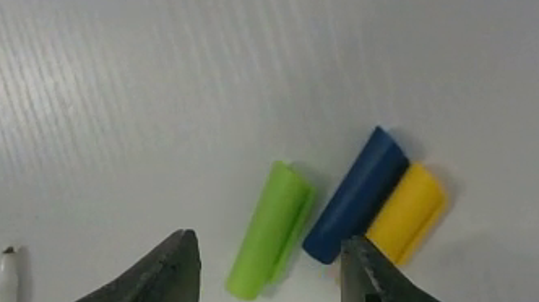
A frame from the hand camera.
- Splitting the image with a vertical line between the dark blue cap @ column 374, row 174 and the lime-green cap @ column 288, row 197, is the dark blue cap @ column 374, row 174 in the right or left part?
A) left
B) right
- B
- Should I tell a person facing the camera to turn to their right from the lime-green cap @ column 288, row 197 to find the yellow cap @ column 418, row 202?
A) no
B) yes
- A
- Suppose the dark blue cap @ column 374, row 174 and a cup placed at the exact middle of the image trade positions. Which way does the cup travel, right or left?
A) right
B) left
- A
